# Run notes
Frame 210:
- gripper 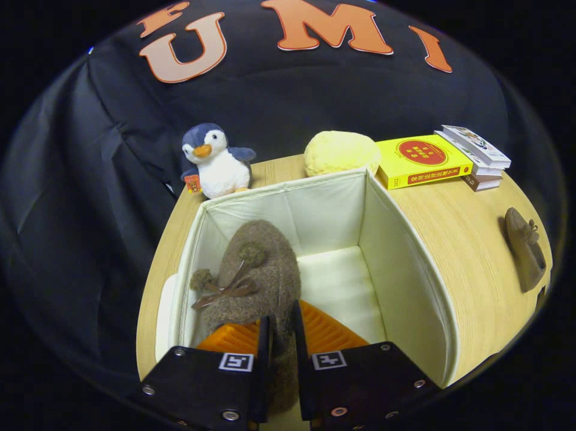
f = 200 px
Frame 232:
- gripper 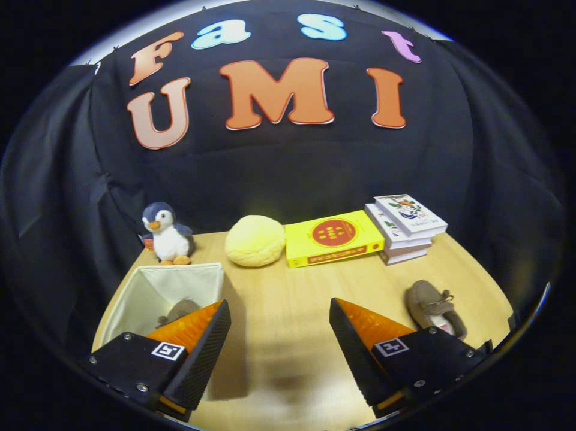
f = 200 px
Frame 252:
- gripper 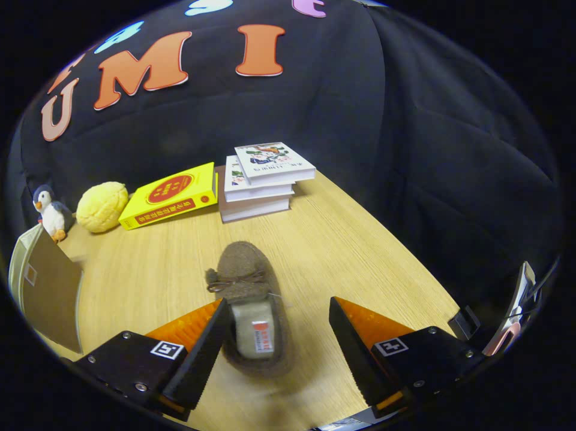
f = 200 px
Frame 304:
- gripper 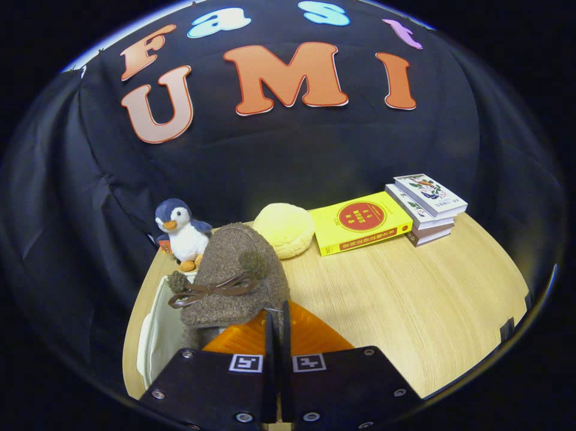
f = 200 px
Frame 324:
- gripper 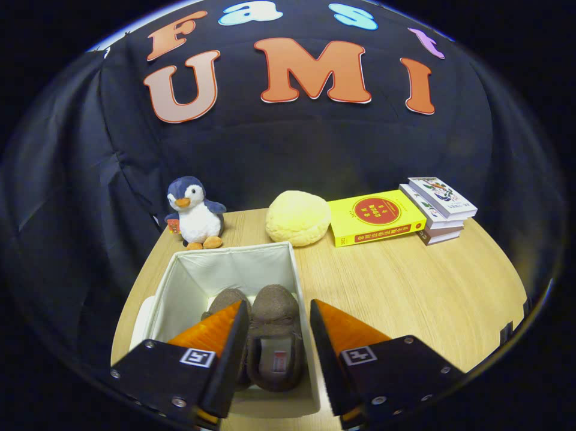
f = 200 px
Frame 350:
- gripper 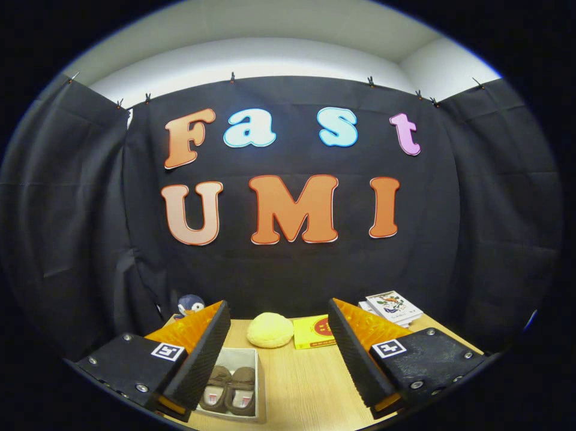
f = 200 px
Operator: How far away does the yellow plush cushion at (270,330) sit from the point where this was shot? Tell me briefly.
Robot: Somewhere near 52.9 centimetres.
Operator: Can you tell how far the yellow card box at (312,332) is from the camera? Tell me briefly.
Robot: 57.8 centimetres from the camera.
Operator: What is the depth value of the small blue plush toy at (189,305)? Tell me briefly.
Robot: Depth: 54.6 centimetres.
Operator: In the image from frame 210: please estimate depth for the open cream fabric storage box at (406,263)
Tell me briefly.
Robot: About 14.4 centimetres from the camera.
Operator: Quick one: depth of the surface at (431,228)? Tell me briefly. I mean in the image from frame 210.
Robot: Approximately 30.4 centimetres.
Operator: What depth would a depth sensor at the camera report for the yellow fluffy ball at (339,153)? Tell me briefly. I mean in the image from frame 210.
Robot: Estimated at 34.7 centimetres.
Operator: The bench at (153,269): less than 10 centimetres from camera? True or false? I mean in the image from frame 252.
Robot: false
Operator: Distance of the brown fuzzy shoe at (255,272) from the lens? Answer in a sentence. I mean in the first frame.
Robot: It's about 14.4 centimetres away.
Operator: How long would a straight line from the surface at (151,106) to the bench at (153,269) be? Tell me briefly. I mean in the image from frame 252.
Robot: Somewhere around 59.6 centimetres.
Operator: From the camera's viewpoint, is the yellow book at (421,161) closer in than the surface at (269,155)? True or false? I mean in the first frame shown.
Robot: true
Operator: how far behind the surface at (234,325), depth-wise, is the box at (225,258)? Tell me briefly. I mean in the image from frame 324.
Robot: by 19.3 centimetres
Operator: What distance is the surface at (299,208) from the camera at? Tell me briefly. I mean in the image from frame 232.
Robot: Approximately 77.2 centimetres.
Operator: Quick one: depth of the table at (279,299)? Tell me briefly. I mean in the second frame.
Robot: Roughly 41.0 centimetres.
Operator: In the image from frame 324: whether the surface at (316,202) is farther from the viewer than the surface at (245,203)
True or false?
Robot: false
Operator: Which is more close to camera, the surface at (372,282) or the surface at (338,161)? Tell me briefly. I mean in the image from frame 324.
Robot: The surface at (372,282), it seems.
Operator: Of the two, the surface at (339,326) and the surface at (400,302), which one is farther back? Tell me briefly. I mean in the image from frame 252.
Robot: The surface at (400,302).
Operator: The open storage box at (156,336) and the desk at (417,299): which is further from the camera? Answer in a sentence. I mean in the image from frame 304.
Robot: The desk is further.
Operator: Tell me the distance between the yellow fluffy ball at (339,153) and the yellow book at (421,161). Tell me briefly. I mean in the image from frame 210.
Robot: Straight line: 22.7 centimetres.
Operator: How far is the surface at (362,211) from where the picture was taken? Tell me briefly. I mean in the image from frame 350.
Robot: Somewhere near 83.1 centimetres.
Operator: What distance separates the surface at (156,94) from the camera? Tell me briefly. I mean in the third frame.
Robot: Roughly 41.5 centimetres.
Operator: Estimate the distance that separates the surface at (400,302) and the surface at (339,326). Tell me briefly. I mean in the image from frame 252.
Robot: 20.5 centimetres or so.
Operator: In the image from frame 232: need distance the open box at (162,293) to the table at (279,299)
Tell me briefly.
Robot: Just about 26.7 centimetres.
